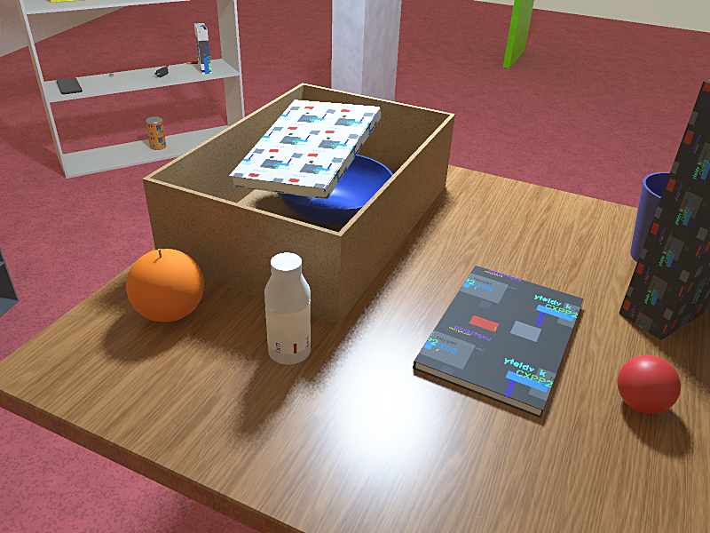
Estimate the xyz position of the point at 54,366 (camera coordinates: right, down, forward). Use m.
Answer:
(-0.311, 0.103, 0.645)

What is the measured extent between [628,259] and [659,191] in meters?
0.099

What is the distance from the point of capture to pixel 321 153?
2.623 ft

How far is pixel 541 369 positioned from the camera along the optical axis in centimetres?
64.8

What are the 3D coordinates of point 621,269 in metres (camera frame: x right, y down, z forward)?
(0.352, 0.004, 0.822)

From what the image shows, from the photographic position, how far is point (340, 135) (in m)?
0.826

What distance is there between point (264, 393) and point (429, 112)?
0.517 metres

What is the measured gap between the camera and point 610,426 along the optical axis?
0.605 metres

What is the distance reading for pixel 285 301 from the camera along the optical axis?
24.03 inches

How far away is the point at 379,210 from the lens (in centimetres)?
73.3

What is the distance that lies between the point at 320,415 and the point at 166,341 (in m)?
0.199

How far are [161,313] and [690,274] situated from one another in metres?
0.562

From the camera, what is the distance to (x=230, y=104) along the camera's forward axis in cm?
270.1

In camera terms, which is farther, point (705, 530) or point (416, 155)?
point (416, 155)

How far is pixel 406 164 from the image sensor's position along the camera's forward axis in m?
0.783

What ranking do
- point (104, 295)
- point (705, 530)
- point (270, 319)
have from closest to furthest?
point (705, 530) < point (270, 319) < point (104, 295)

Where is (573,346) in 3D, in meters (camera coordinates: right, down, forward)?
(0.245, 0.089, 0.697)

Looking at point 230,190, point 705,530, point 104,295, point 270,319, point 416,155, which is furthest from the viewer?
point 230,190

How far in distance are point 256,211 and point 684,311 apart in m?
0.495

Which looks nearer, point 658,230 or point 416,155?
point 658,230

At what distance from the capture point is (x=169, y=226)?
75.4 centimetres

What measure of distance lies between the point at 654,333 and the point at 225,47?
2.259m
